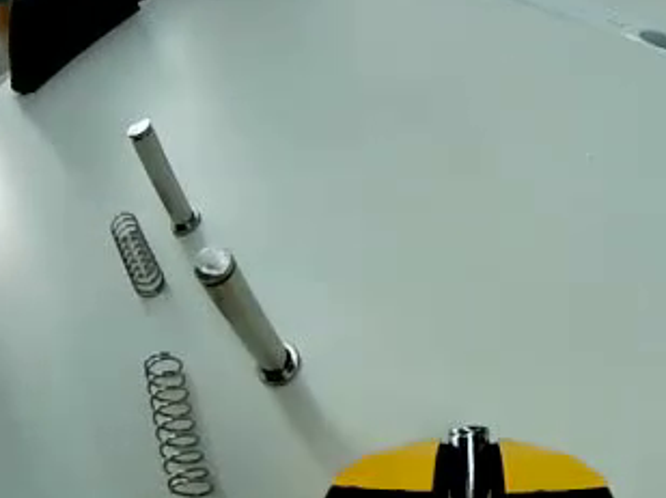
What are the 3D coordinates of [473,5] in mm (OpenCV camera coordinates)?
(117, -227, 364)

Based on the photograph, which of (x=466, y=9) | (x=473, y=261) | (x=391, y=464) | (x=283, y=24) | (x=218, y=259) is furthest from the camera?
(x=283, y=24)

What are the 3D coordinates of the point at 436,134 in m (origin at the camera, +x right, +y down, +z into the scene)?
(0.054, -0.061, 0.234)

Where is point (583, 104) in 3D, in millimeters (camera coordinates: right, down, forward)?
(146, -88, 233)

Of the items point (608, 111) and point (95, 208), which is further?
point (95, 208)

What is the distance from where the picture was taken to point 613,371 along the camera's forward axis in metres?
0.129

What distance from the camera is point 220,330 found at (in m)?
0.178

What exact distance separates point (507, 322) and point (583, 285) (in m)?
0.035

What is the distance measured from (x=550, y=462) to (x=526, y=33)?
33.3cm

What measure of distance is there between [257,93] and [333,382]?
0.721 ft

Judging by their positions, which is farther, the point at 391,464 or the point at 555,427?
the point at 555,427

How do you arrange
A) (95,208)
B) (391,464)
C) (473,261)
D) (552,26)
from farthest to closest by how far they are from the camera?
(552,26) > (95,208) > (473,261) > (391,464)

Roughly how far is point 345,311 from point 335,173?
0.083 meters

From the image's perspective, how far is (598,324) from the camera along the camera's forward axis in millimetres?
143

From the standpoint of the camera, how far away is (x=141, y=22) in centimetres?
53.8

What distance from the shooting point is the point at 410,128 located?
0.242 metres

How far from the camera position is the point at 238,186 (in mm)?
237

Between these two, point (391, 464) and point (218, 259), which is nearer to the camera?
point (391, 464)

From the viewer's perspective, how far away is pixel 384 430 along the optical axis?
0.138 m

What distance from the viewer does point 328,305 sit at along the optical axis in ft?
0.576

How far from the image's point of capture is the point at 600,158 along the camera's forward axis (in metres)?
0.200

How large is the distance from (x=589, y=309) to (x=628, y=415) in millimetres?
44

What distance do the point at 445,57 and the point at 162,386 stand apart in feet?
0.887
